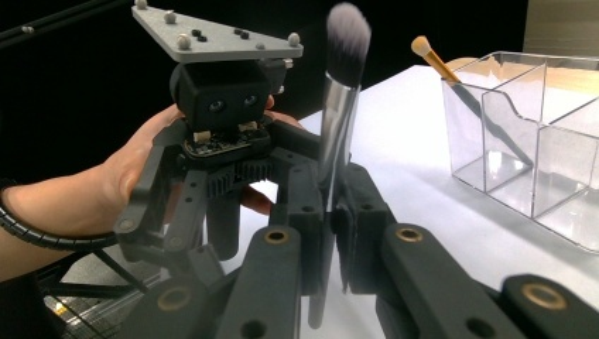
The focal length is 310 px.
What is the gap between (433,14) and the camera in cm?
96.0

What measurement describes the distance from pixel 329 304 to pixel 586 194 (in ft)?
0.579

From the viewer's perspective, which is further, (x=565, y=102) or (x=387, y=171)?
(x=387, y=171)

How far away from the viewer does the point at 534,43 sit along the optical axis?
4.247 ft

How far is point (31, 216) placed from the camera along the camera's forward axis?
22.8 centimetres

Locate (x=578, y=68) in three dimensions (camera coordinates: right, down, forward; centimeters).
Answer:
(18.9, -6.8, 20.7)

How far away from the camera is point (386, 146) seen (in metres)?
0.378

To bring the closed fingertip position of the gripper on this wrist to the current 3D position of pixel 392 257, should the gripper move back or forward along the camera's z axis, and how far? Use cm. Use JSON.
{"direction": "back", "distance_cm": 4.4}

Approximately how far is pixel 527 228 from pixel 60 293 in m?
1.471

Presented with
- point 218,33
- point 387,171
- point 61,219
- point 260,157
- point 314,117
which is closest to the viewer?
point 218,33

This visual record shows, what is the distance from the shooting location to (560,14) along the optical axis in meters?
1.180

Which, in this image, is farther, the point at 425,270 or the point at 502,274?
the point at 502,274

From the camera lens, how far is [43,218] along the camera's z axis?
9.02 inches

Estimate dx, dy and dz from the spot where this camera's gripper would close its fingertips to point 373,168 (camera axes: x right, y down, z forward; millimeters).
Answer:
(76, -7, 237)

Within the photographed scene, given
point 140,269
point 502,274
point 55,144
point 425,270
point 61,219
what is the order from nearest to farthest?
point 425,270 → point 502,274 → point 61,219 → point 55,144 → point 140,269

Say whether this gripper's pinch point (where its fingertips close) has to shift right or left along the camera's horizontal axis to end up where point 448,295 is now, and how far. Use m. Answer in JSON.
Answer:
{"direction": "right", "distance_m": 0.017}

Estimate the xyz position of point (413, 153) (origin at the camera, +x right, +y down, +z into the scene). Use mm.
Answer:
(129, -18, 347)

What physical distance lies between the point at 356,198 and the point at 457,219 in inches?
8.17

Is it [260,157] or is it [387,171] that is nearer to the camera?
[260,157]

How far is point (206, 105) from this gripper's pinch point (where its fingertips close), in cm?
8.4

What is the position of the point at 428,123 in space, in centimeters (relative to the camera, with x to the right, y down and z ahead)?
(16.4, -5.7, 38.8)

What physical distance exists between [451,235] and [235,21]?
0.805 m

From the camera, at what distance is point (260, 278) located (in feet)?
0.195

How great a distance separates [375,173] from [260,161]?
0.197 meters

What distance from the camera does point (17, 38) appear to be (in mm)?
768

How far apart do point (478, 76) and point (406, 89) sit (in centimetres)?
24.2

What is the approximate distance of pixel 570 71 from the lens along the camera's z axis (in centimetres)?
21.2
